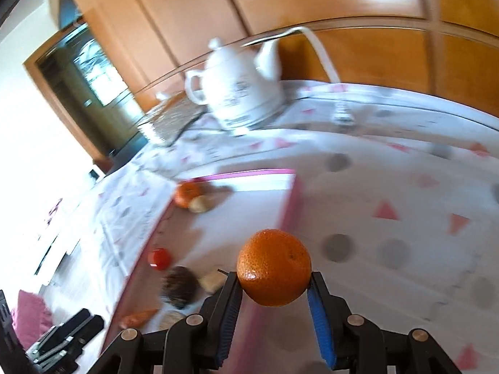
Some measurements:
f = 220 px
**Question:** 0.067 metres of clearance, enough for the small orange at (274, 263)? True or false?
**Answer:** True

**Question:** Give me the depth of the tomato at (159, 259). A rough figure will do.
**Answer:** About 0.25 metres

**Question:** Of the two, the dark brown round husked fruit at (179, 283) and the small orange at (274, 263), which one is farther back?
**Answer:** The dark brown round husked fruit

**Question:** I need the actual distance from the dark brown round husked fruit at (179, 283) to the patterned cloth at (432, 218), not the on-screen one. A rough figure will do.
**Answer:** About 0.26 metres

